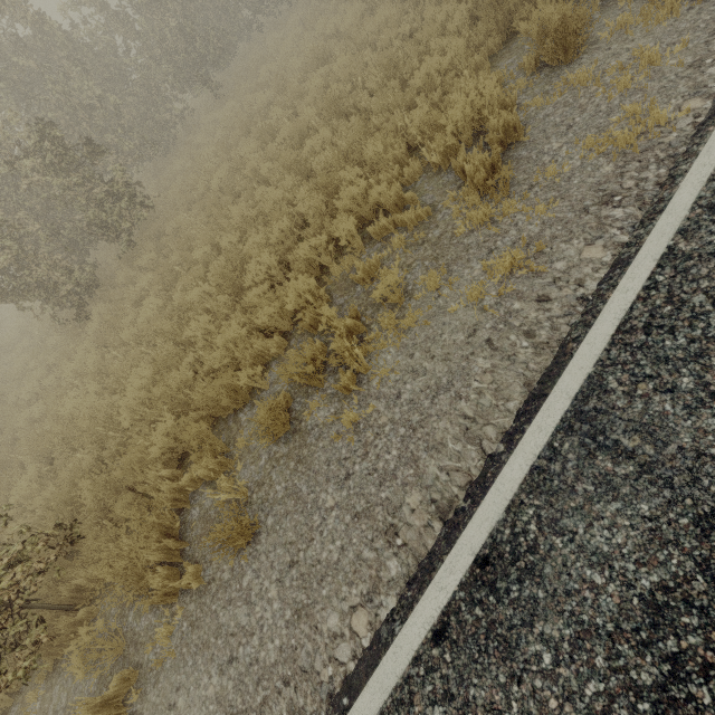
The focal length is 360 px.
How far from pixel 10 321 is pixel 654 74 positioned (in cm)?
2313

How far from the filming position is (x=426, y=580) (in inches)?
109

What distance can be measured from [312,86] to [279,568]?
1097 cm

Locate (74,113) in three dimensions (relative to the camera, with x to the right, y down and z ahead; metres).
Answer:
(-9.33, -8.04, 11.78)

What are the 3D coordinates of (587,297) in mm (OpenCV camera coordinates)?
(2097, -546, 3266)

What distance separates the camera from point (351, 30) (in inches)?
398

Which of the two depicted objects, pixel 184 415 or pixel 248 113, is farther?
pixel 248 113

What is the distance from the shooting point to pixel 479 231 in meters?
4.34

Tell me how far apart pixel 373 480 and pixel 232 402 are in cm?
259

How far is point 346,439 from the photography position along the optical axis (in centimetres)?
374

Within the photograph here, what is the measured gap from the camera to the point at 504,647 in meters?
2.29

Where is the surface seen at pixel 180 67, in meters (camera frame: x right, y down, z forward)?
(-7.53, -12.33, 15.20)

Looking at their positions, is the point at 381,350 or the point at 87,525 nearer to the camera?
the point at 381,350

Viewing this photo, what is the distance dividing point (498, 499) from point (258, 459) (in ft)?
9.52

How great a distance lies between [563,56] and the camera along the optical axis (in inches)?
197

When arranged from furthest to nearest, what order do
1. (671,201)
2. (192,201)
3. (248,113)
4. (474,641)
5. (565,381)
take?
(248,113)
(192,201)
(671,201)
(565,381)
(474,641)

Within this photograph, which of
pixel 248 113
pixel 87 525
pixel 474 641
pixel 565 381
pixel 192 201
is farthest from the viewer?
pixel 248 113

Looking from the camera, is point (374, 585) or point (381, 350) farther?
point (381, 350)

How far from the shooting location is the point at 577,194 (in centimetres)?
392

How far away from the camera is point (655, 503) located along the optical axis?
88.3 inches

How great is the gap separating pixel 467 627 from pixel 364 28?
44.3ft

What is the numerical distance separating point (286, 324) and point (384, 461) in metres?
2.85

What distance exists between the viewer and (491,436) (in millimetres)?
3117
